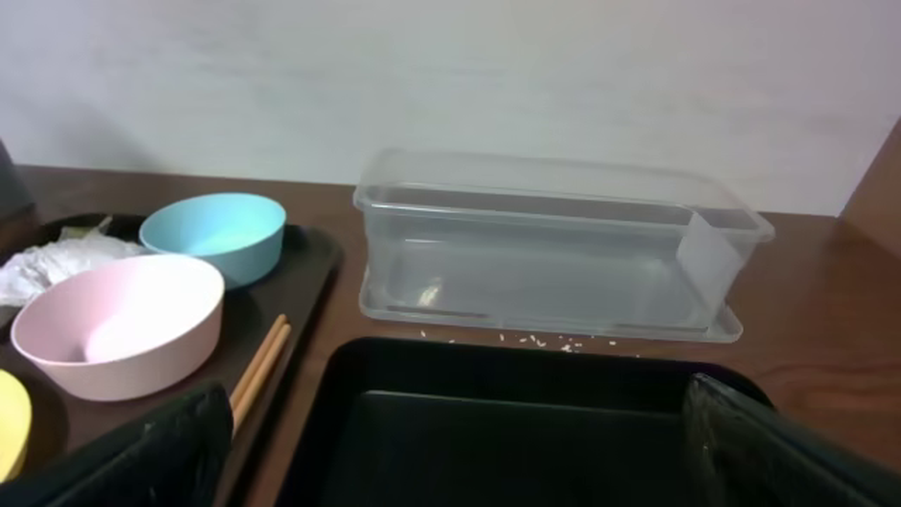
Input: Would the part of the black tray near <73, 420> be in the half of this photo touching the neighbouring image if the neighbour went on the left?
Output: yes
Input: Does the light blue bowl near <220, 227> appear somewhere other than left of the photo's centre?
Output: no
